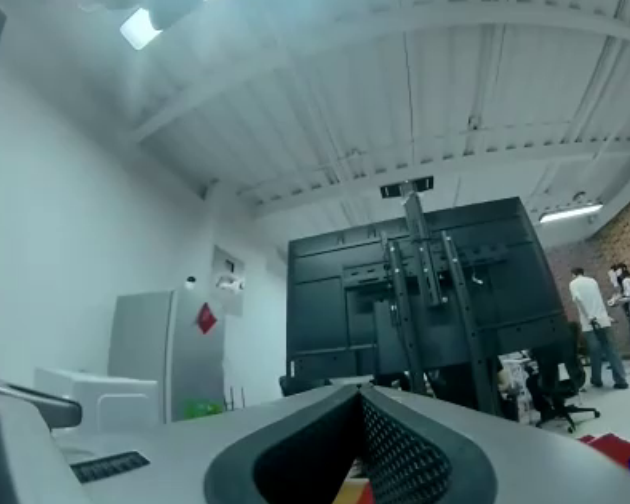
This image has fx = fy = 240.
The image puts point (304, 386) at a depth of 2.40 m.
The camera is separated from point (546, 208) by 3.07 m.
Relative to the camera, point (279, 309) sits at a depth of 3.39 m.
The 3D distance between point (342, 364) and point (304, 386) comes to 1.76 m.
